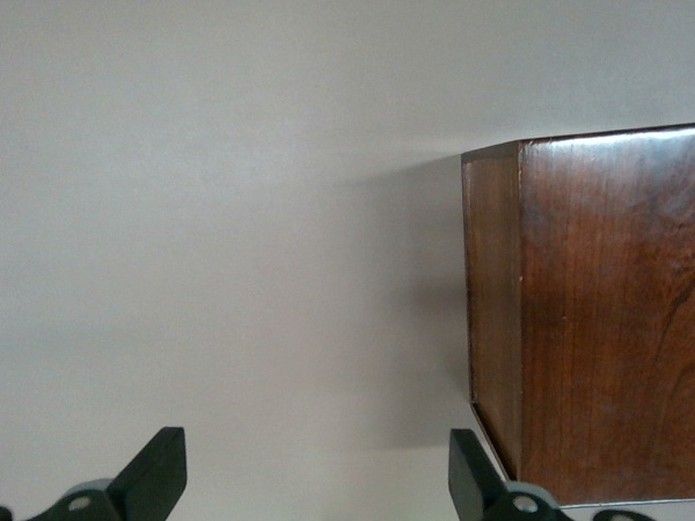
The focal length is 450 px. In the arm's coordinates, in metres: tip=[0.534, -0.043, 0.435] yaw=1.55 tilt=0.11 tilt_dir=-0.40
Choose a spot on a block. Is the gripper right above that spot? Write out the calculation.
Block: at (590, 226)
Spot straight below the gripper: (350, 267)
Gap right in the picture ≈ 0.205 m
Gap up in the picture ≈ 0.065 m
Picture right, in the arm's axes = (cos(yaw), sin(yaw)) = (cos(1.55), sin(1.55)) = (0.021, 1.000)
Picture up, in the arm's axes = (-sin(yaw), cos(yaw)) = (-1.000, 0.021)
Move = gap right × picture right + gap up × picture up = 0.205 × (0.021, 1.000) + 0.065 × (-1.000, 0.021) = (-0.061, 0.206) m
New position = tip + move = (0.534, -0.043) + (-0.061, 0.206) = (0.473, 0.163) m
Distance to move = √((-0.061)² + 0.206²) = 0.215 m
Lined up (within 0.02 m)? 0.215 ≥ 0.02, so no
